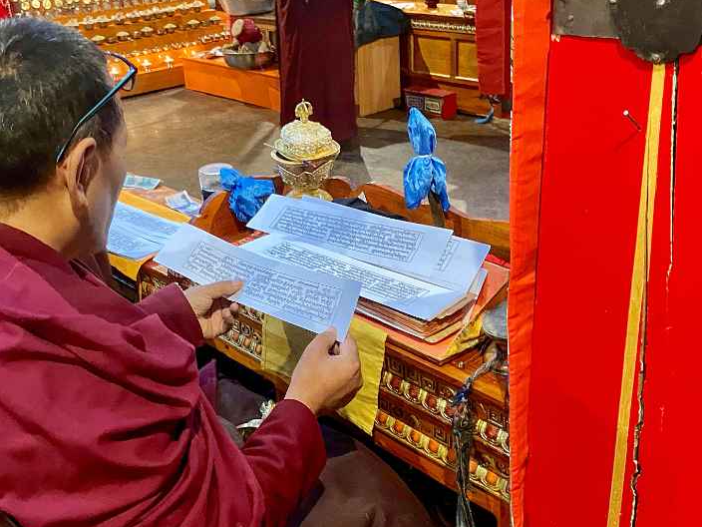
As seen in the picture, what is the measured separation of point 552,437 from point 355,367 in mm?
307

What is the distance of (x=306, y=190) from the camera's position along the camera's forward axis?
1.76m

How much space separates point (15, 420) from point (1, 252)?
0.20 meters

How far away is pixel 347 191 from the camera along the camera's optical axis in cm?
184

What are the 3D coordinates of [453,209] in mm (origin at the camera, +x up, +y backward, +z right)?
(119, -1660, 222)

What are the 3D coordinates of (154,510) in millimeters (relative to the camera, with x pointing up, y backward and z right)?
(-269, -812, -215)

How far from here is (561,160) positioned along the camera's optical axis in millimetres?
924

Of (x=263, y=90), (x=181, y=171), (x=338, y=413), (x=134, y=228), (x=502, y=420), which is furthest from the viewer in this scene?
(x=263, y=90)

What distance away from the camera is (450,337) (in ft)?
4.12

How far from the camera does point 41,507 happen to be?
0.76m

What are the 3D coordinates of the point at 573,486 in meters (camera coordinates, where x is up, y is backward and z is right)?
(-0.31, -1.07, 0.31)

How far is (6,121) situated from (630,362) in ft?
2.57

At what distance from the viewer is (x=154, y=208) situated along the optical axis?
2083mm

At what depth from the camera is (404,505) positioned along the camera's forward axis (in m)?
1.25

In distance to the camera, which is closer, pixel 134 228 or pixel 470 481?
pixel 470 481

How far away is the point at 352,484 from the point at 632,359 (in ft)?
1.74

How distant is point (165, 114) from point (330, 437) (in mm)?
4500

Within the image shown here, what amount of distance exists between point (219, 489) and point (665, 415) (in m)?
0.54

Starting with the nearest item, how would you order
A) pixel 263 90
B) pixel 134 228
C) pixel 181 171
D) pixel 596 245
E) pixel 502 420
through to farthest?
pixel 596 245
pixel 502 420
pixel 134 228
pixel 181 171
pixel 263 90

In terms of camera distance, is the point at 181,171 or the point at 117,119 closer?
the point at 117,119

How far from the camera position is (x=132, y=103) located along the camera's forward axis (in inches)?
229

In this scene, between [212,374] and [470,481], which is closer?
[470,481]

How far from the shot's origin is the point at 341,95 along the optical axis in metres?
4.14
